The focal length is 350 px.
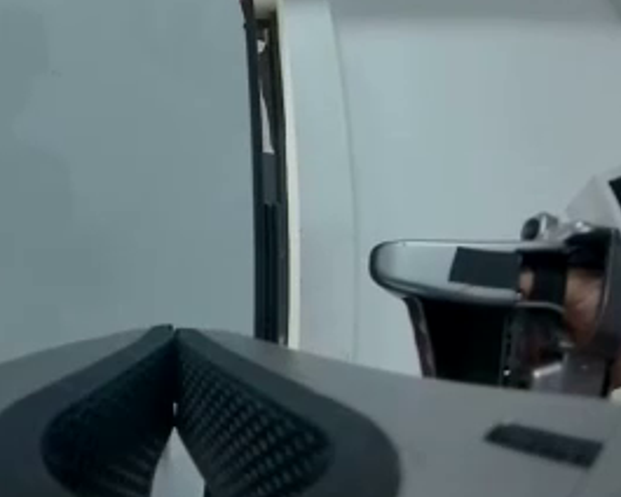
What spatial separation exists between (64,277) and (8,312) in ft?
0.165

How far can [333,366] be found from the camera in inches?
3.86

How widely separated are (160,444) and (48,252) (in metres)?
0.191

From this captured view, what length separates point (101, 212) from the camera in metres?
0.253

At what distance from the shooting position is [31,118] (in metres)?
0.191

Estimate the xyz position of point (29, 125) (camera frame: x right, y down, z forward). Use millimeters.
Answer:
(-200, -83, 190)

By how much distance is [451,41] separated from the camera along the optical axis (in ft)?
2.571

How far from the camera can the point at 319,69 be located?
714 mm

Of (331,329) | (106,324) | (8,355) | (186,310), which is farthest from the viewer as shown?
(331,329)

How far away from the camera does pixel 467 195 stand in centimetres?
79.2

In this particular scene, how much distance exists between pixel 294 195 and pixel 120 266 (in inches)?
19.28

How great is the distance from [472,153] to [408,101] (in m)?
0.178

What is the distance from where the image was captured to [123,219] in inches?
10.70

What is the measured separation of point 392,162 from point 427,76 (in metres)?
0.225

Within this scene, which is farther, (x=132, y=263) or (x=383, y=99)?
(x=383, y=99)

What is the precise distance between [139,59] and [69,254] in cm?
19.6

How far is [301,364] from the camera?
0.099m

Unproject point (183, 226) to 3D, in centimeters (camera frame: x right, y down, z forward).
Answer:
(-12.1, -1.9, 33.3)

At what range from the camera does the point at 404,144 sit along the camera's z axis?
77.4 centimetres

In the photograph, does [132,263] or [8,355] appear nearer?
[8,355]

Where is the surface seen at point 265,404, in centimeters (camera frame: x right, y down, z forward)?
(-0.8, 3.5, 8.0)

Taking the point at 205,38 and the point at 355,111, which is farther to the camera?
the point at 355,111

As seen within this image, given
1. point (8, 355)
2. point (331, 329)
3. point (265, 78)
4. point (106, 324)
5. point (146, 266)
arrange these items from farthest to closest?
point (265, 78) > point (331, 329) > point (146, 266) > point (106, 324) > point (8, 355)
